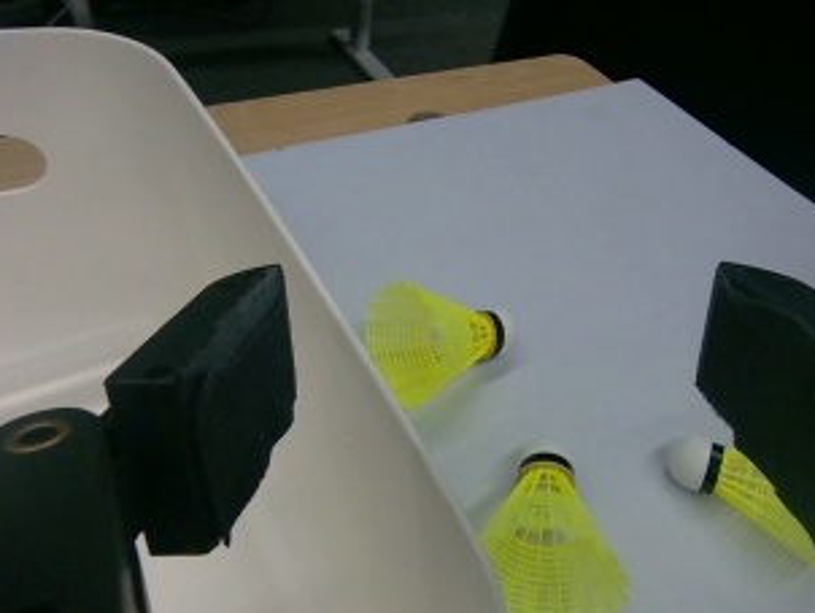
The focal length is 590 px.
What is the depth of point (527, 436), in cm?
30.8
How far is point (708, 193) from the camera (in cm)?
51.0
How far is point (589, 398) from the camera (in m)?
0.33
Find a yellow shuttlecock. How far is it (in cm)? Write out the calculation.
Pixel: (430, 336)
Opposite edges: (403, 281), (460, 372)
Size in the image = √((460 − 403)² + (372 − 281)²) = 107 px
Physical size ≈ 5.4 cm
Depth = focal length × physical size ÷ size in the image = 590 × 5.4 ÷ 107 = 29.8 cm
